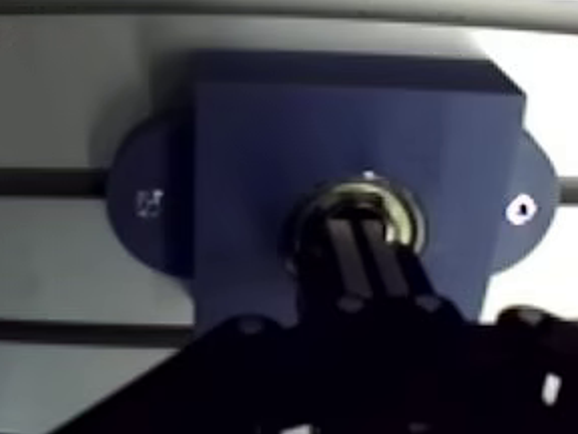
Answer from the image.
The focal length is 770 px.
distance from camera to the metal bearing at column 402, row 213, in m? Its depth is about 0.177 m.
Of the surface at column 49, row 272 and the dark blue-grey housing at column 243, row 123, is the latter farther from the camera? no
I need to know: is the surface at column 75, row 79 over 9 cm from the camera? yes
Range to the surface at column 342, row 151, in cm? About 17.2 cm.
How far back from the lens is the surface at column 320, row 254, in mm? I'd say 167 mm.
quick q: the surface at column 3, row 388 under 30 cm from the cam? yes
